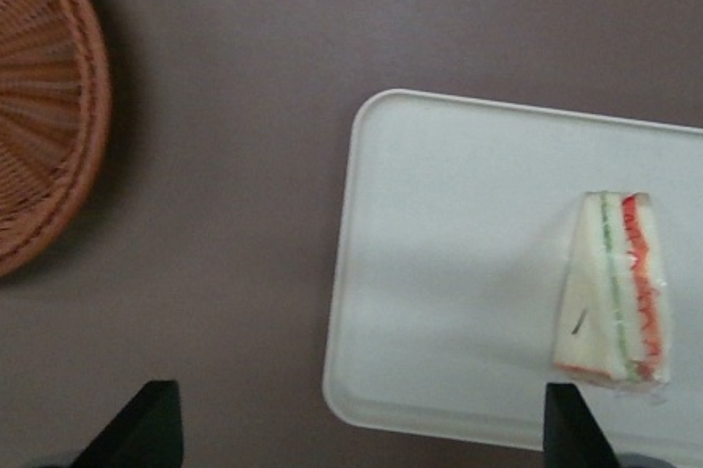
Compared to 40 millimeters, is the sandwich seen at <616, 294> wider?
yes
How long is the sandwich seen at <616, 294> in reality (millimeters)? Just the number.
138
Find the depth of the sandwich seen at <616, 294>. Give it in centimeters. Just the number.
42.8
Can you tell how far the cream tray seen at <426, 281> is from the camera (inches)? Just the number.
18.9
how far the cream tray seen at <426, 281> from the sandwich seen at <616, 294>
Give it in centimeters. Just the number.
14.1
